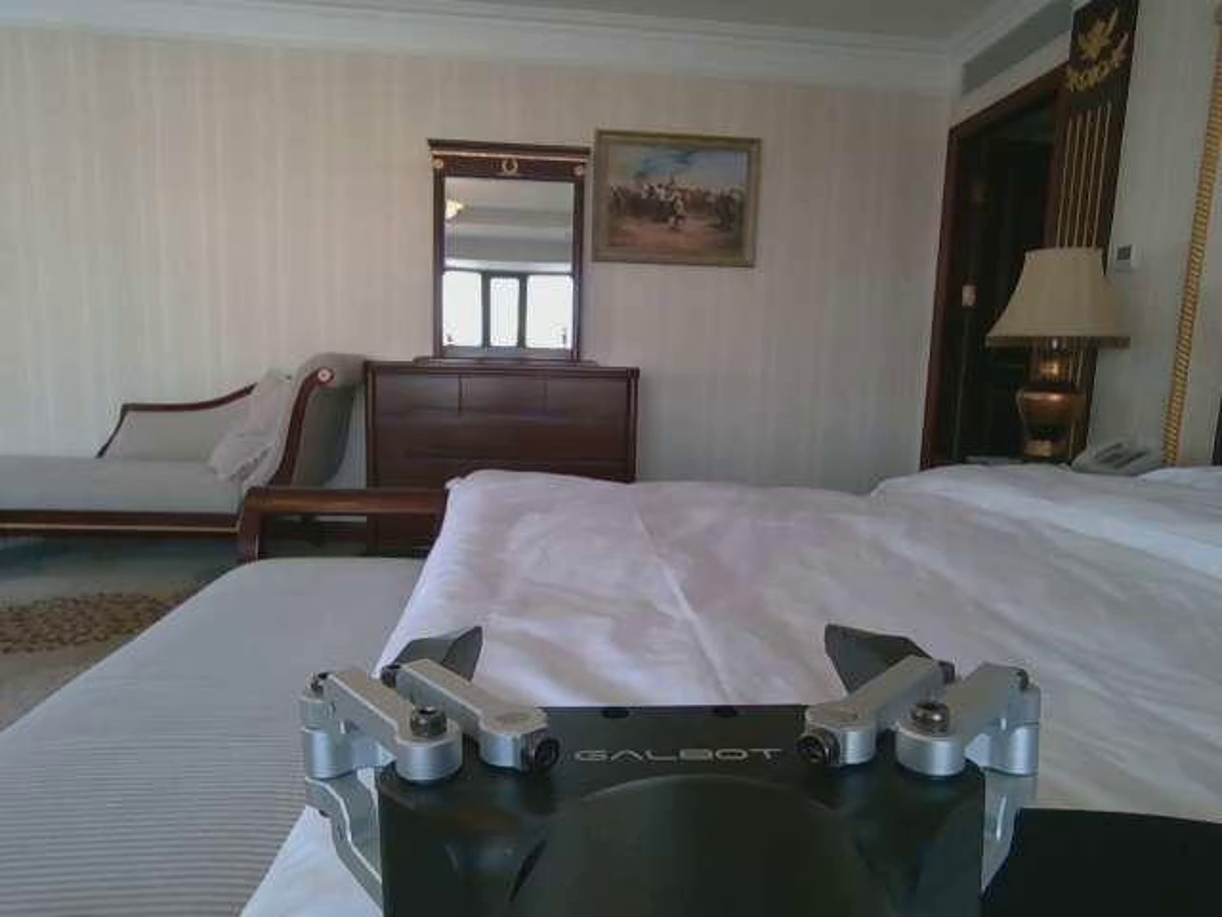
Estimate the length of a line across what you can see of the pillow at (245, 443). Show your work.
Real size ≈ 48.7 cm
Edge pixels: (222, 479), (289, 379)
Size in the image = √((289 − 222)² + (479 − 379)²) = 120 px
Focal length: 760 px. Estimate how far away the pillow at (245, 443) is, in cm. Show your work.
Distance = focal length × real size ÷ size in the image = 760 × 48.7 ÷ 120 = 308.4 cm
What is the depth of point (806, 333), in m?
3.771
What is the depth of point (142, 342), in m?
3.445
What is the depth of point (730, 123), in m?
3.593
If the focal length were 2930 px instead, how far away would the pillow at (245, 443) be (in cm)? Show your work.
Distance = focal length × real size ÷ size in the image = 2930 × 48.7 ÷ 120 = 1189.1 cm
